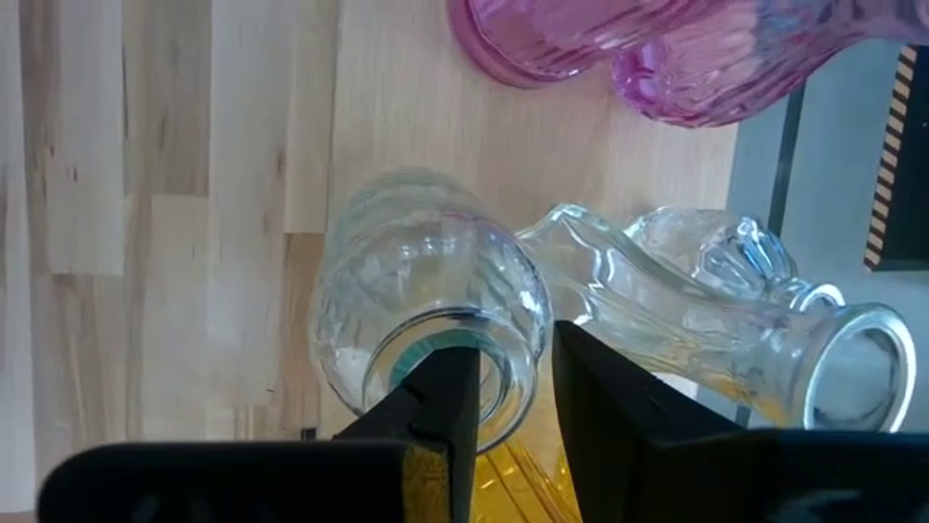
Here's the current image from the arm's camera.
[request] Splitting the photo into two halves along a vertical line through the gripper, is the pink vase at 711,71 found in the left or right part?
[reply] Right.
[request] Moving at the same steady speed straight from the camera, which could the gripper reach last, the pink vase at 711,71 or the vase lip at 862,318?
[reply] The pink vase.
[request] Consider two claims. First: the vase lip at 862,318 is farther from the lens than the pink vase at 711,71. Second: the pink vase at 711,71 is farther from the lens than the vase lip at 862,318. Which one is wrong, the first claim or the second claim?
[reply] The first claim.
